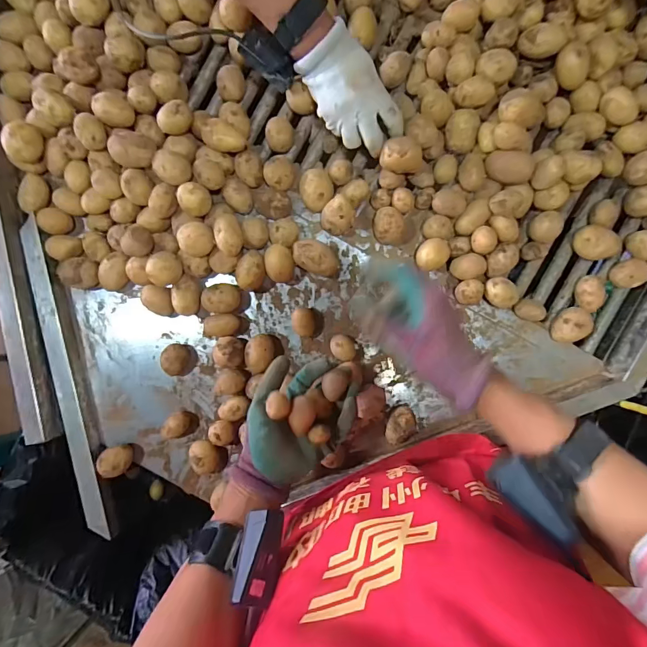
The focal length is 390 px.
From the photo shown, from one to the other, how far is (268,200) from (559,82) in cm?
40.3

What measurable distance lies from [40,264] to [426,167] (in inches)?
20.65

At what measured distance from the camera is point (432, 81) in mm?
503

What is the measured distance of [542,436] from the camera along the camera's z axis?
0.310 meters

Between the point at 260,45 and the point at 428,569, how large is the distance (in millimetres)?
530

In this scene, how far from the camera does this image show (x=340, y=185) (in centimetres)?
52.3

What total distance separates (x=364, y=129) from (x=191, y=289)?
0.983ft

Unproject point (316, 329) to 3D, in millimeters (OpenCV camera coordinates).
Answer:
(-8, 9, 541)

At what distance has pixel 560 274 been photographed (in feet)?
1.700

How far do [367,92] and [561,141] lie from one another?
260 millimetres

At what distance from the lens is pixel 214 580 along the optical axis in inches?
12.77

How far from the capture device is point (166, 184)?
49.0cm

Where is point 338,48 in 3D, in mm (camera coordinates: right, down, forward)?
(18, -303, 430)

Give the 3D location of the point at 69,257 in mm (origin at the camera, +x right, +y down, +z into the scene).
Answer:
(-338, -88, 537)

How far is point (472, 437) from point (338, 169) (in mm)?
374

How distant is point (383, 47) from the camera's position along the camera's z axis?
537mm

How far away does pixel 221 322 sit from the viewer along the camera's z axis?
1.727 feet

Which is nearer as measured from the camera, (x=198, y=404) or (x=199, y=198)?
(x=199, y=198)

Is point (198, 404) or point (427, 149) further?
point (198, 404)

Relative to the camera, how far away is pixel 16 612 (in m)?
0.769
